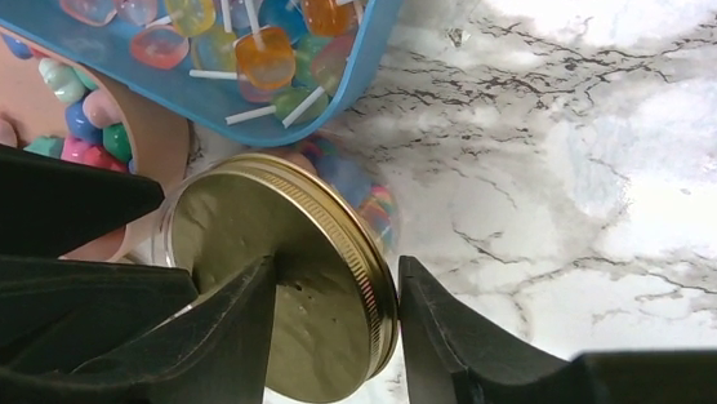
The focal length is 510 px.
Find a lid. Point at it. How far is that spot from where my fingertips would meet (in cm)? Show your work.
Where the fingertips would meet: pixel (336, 269), depth ≈ 14.9 cm
Lid: pixel (328, 316), depth ≈ 14.4 cm
Ahead = object depth − fingertip depth = 14.4 − 14.9 = -0.5 cm
Right of the fingertips ≈ -0.2 cm
Down from the fingertips ≈ 1.3 cm
Distance = √(ahead² + right² + down²) = √((-0.5)² + (-0.2)² + 1.3²) = 1.4 cm
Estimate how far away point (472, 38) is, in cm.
18.5
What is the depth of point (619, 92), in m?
0.175
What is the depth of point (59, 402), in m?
0.043
